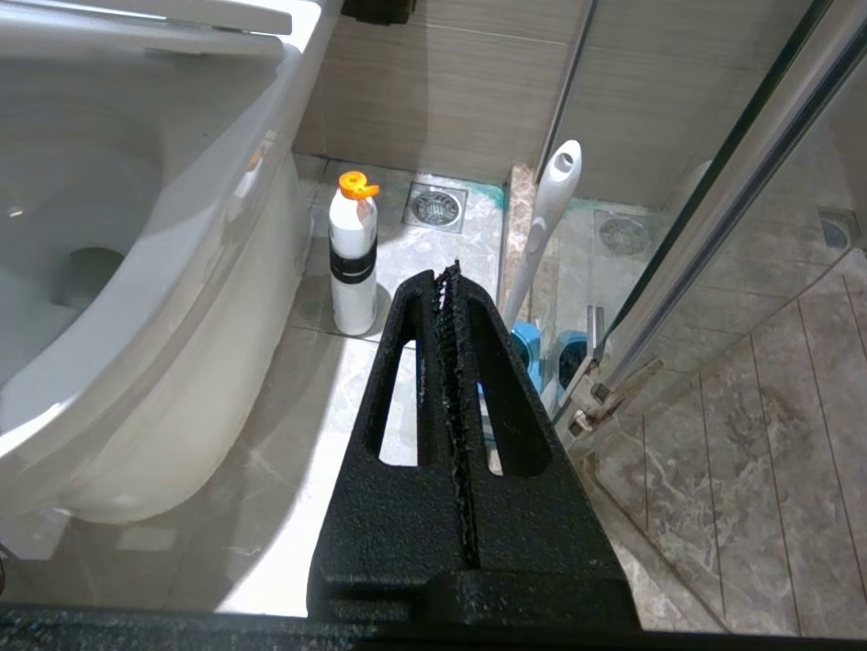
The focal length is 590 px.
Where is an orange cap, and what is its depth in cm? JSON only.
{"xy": [352, 183], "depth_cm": 61.1}
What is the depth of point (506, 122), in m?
0.872
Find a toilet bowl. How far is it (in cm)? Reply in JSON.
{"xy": [50, 217], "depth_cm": 58.5}
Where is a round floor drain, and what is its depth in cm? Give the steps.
Position in the image: (433, 208)
Edge pixels: (411, 208), (459, 208)
Span in pixels = 459 - 411 = 48 px
True span ≈ 7.7 cm
Distance = focal length · true span / span in pixels = 590 · 7.7 / 48 = 94.6 cm
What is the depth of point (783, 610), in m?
0.637
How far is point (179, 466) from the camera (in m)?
0.636
